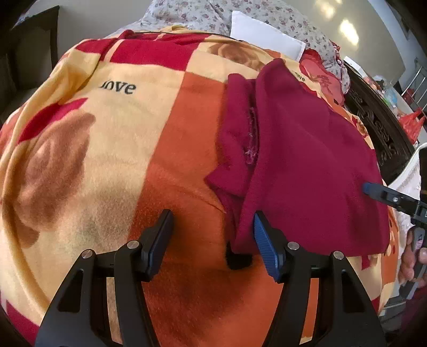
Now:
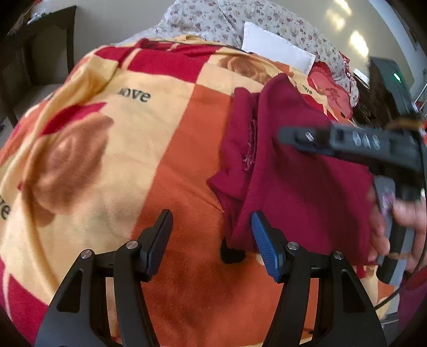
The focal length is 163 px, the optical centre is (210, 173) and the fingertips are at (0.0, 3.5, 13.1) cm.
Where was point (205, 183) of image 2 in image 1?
[202, 182]
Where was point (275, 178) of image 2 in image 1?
[278, 171]
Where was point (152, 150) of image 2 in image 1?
[140, 147]
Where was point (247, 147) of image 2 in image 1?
[248, 138]
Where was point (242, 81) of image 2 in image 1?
[235, 68]
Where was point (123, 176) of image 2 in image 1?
[109, 180]
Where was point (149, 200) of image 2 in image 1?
[141, 206]
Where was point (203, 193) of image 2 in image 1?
[201, 193]
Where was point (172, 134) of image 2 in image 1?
[162, 128]
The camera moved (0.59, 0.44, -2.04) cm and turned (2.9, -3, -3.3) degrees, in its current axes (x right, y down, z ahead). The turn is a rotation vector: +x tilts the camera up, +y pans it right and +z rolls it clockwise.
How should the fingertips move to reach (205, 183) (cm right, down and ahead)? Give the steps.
In image 1: (202, 182)
Lens distortion: small
With the camera's turn undone = (202, 182) rotated by (-2.9, 3, 3.3) degrees = (210, 190)
Disparity in y = 190 - 183 = 7 px, too small to triangulate
Depth by eye ≈ 16.4 cm
Right of the camera = (x - centre x) · depth / focal length = (205 - 210) · 16.4 / 163 = -0.5 cm
Down from the camera = (y - centre y) · depth / focal length = (183 - 173) · 16.4 / 163 = 1.0 cm
Offset = (right, down, depth) - fingertips = (-0.5, 1.0, 16.4) - (0.0, 3.5, 13.1) = (-0.5, -2.5, 3.3) cm
Would closing now pinch that exact spot? no
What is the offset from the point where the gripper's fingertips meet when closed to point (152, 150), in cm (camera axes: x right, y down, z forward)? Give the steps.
In image 1: (140, 147)
Lens distortion: small
With the camera's turn undone = (140, 147) rotated by (-2.9, 3, 3.3) degrees = (152, 152)
Disparity in y = 152 - 150 = 2 px, too small to triangulate
Depth by eye ≈ 15.7 cm
Right of the camera ≈ -5.9 cm
Down from the camera ≈ -2.4 cm
Offset = (right, down, depth) - fingertips = (-5.9, -2.4, 15.7) - (0.0, 3.5, 13.1) = (-5.9, -5.9, 2.6) cm
Would closing now pinch that exact spot? no
